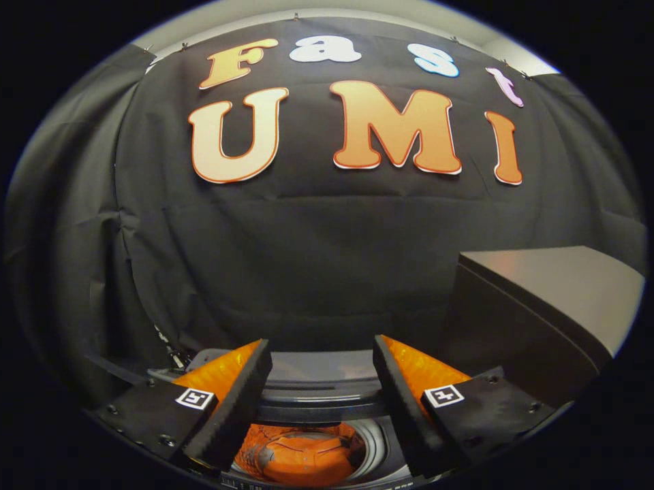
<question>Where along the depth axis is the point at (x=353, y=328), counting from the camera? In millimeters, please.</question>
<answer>639 millimeters</answer>
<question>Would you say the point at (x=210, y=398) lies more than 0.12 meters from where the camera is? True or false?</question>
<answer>false</answer>
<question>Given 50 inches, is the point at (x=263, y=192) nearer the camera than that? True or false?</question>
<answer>true</answer>
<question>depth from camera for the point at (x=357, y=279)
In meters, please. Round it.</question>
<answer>0.60 meters</answer>
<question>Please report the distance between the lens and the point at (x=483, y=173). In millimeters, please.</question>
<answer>537 millimeters</answer>
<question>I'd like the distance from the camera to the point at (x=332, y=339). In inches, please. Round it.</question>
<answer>26 inches</answer>
